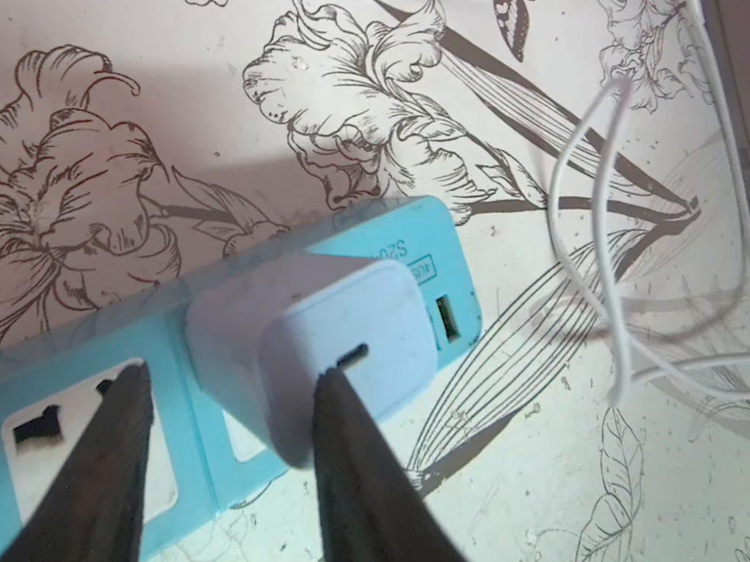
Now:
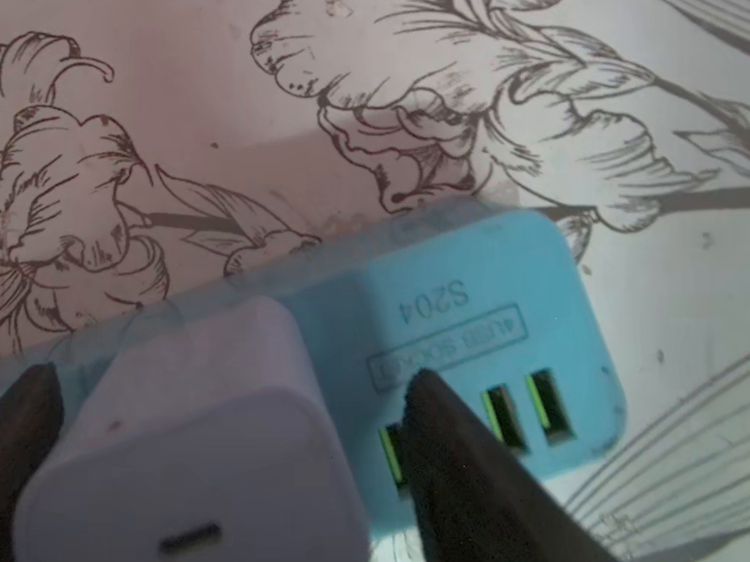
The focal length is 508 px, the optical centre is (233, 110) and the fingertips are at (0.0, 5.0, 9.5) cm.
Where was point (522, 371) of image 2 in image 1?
[434, 297]
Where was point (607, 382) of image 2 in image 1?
[473, 300]
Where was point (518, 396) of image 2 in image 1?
[433, 313]
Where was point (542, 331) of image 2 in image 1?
[443, 271]
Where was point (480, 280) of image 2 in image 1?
[412, 240]
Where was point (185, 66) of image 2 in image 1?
[196, 90]
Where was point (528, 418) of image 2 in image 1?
[438, 326]
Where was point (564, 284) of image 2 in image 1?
[453, 242]
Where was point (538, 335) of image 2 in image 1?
[441, 274]
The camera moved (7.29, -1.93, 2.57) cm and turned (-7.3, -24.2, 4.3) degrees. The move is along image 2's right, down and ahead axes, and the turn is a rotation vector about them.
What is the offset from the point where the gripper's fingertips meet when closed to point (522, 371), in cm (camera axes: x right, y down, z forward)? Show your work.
In image 1: (434, 297)
Lens distortion: small
With the camera's turn undone = (434, 297) rotated by (7.3, 24.2, -4.3) degrees = (754, 245)
Parallax in x = 754 - 522 = 232 px
Pixels from centre = 754 - 233 = 521 px
Depth = (focal length × move right - pixels from centre × move ahead) / parallax = (508 × 7.29 - 521 × 2.57) / 232 = (3703.32 - 1338.97) / 232 = 2364.35 / 232 = 10.2 cm
Right of the camera ≈ 5.8 cm
Down from the camera ≈ 4.9 cm
Offset = (right, down, depth) - fingertips = (5.8, 4.9, 10.2) - (0.0, 5.0, 9.5) = (5.8, -0.1, 0.7) cm
Is that point where the fingertips would close? no
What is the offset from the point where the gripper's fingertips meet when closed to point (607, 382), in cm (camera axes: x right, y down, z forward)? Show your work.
In image 1: (473, 300)
Lens distortion: small
With the camera's turn undone = (473, 300) rotated by (7.3, 24.2, -4.3) degrees = (823, 252)
Parallax in x = 823 - 607 = 216 px
Pixels from centre = 823 - 233 = 590 px
Depth = (focal length × move right - pixels from centre × move ahead) / parallax = (508 × 7.29 - 590 × 2.57) / 216 = (3703.32 - 1516.3) / 216 = 2187.02 / 216 = 10.1 cm
Right of the camera ≈ 7.5 cm
Down from the camera ≈ 5.1 cm
Offset = (right, down, depth) - fingertips = (7.5, 5.1, 10.1) - (0.0, 5.0, 9.5) = (7.5, 0.1, 0.6) cm
Is that point where the fingertips would close? no
